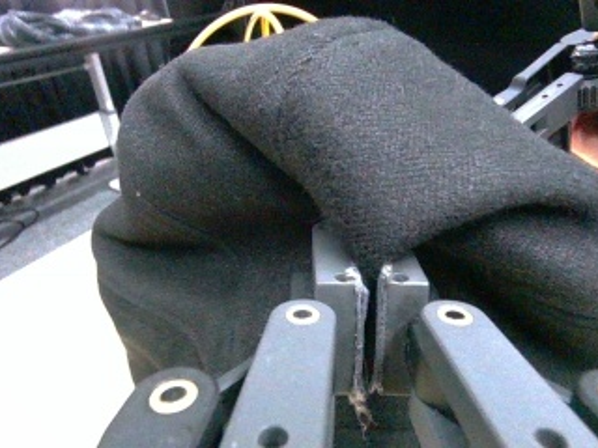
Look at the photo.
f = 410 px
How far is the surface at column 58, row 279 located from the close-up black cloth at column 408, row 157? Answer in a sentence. Taking depth into account, the surface at column 58, row 279 and the close-up black cloth at column 408, row 157 are 0.474 meters apart.
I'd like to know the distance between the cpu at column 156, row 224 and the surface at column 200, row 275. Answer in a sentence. This photo doesn't show any cpu.
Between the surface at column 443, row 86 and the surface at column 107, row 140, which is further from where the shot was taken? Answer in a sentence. Of the surface at column 107, row 140 and the surface at column 443, row 86, the one with the larger depth is the surface at column 107, row 140.
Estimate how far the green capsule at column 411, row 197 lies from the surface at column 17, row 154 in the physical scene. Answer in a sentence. I don't see a green capsule.
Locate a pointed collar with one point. I don't see any pointed collar in this image.
